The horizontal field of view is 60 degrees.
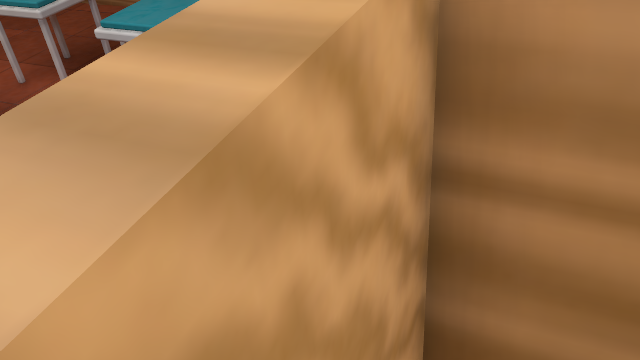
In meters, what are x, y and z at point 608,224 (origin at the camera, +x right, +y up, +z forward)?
(0.107, -0.016, 0.206)

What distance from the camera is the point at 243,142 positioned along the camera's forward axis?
0.084m

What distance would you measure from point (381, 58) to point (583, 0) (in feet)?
0.242

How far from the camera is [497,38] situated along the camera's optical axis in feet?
0.604

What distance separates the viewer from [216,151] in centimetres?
7.8

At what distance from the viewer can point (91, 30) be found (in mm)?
3895

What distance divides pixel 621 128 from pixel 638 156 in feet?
0.040

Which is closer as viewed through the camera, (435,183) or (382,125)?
(382,125)

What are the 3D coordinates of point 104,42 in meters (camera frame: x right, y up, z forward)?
(-1.268, 0.809, 3.271)

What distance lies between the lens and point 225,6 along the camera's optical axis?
0.127 metres

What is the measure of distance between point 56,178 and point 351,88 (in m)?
0.068

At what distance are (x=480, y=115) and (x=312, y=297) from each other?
0.363 feet

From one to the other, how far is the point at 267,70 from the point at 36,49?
13.520ft

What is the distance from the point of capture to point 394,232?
0.185 m

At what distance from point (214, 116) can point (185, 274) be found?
2.4 centimetres

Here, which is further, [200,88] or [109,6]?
[109,6]

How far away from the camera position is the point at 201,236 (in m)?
0.078

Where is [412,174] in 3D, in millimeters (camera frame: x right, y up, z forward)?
(32, 2, 194)

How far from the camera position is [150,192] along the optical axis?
70 millimetres

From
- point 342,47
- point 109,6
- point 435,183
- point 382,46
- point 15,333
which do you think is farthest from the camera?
point 109,6

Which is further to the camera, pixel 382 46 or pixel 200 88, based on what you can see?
pixel 382 46

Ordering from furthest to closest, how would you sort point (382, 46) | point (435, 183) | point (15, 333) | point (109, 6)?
1. point (109, 6)
2. point (435, 183)
3. point (382, 46)
4. point (15, 333)

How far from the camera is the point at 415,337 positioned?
262 mm
